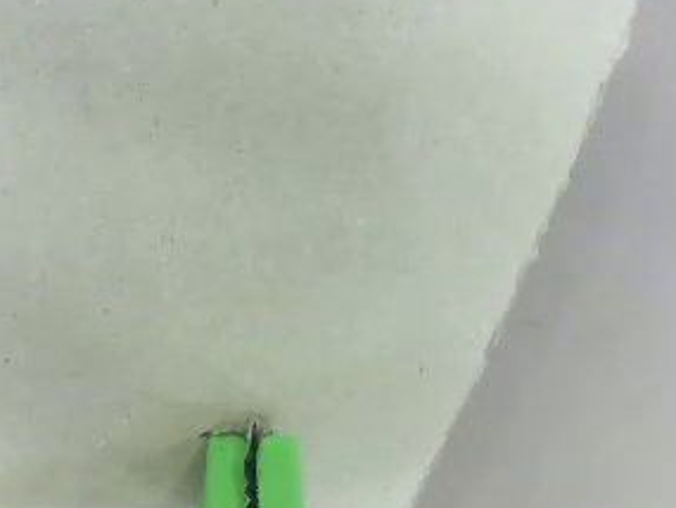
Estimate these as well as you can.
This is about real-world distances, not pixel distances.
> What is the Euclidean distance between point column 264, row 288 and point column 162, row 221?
roughly 1.8cm
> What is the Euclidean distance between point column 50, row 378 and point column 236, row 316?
roughly 3.0cm
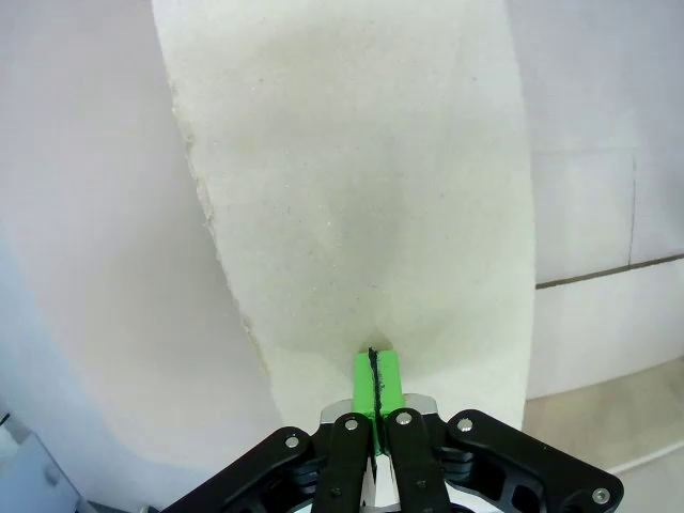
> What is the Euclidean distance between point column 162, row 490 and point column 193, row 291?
roughly 260.6cm
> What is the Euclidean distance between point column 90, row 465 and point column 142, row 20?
roughly 317.0cm
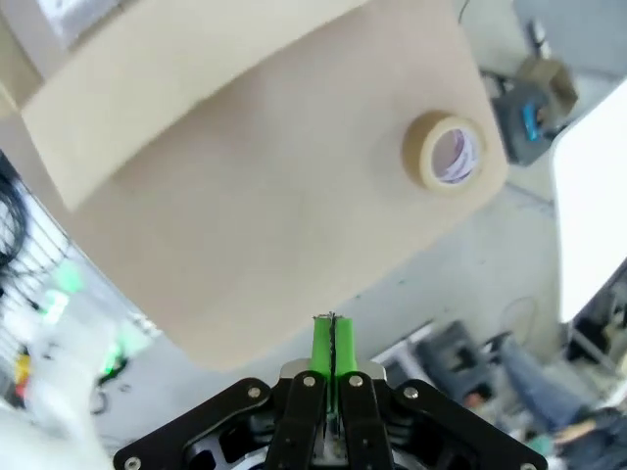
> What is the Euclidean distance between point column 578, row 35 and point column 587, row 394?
roughly 268.0cm
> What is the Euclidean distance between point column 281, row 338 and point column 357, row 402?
roughly 47.0cm
